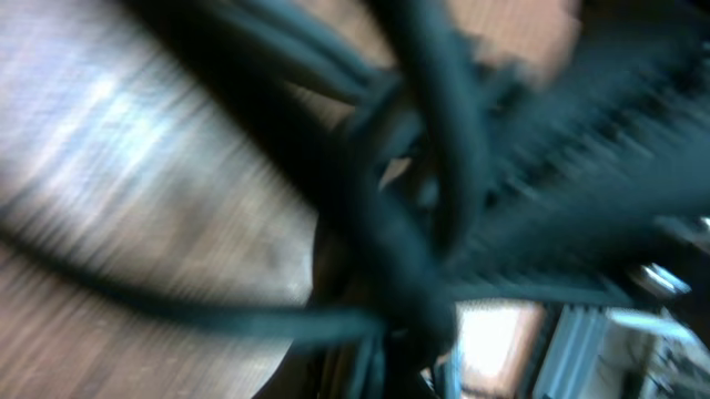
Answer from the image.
Find the depth of pixel (667,269). Use centimetres. Leave out the unit.

7.9

How far away does pixel (97,220) sit from the point where this was shot? Use centimetres. Leave out the unit.

17.6

What's the depth to pixel (474,280)? Use centimetres. Leave out the unit.

7.8

How far away from the viewer does pixel (588,143) sit? Use centimetres. Leave out the unit.

6.3

i need the depth for pixel (543,361)
Use centimetres. Leave out the unit.

30.1

